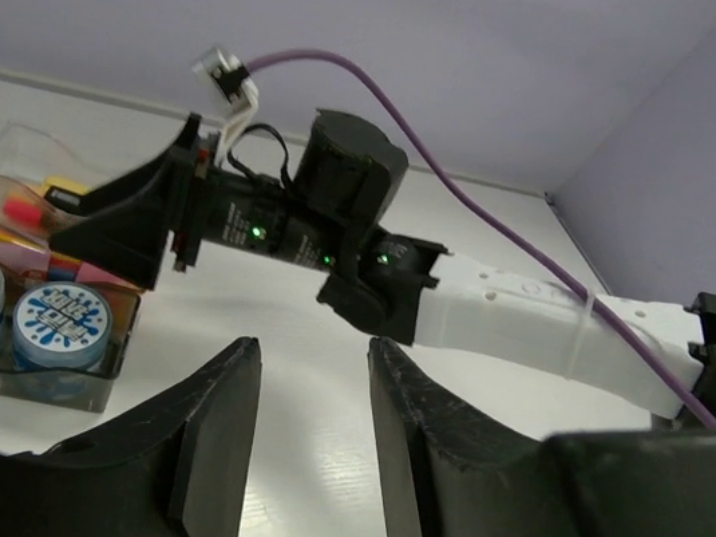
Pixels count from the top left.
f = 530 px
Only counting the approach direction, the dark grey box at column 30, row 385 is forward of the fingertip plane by 102 mm.
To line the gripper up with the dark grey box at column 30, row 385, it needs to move 213 mm to the left.
